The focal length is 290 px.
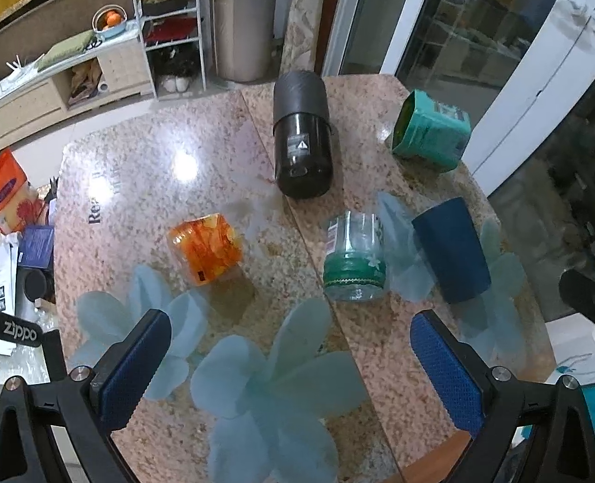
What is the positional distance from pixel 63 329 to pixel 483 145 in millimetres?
1025

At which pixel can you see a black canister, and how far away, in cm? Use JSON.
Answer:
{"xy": [301, 135], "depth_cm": 31.5}

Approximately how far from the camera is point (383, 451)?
0.249 metres

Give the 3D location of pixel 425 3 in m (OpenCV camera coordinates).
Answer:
(0.454, -0.826, 0.664)

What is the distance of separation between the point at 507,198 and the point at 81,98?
2422 mm

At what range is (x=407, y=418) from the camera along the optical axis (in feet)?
0.877

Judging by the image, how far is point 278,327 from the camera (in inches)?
11.71

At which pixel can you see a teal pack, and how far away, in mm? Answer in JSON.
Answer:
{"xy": [431, 131], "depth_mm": 338}

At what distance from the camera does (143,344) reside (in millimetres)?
85

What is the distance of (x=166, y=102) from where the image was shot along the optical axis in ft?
4.664

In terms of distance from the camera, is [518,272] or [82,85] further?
[82,85]

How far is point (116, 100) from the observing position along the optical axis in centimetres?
139.1

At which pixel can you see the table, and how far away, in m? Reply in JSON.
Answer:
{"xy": [226, 182], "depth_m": 0.360}

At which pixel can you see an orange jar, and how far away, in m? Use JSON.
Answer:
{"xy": [205, 247], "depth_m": 0.257}

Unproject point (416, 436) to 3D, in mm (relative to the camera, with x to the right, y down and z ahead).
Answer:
(140, 231, 259)

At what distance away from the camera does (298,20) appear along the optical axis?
114.6 centimetres

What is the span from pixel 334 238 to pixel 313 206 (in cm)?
7.9

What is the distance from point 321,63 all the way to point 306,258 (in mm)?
1593

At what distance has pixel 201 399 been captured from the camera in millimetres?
255

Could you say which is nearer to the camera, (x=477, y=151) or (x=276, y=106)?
(x=276, y=106)

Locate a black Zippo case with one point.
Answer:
(7, 327)

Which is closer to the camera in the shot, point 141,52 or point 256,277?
point 256,277
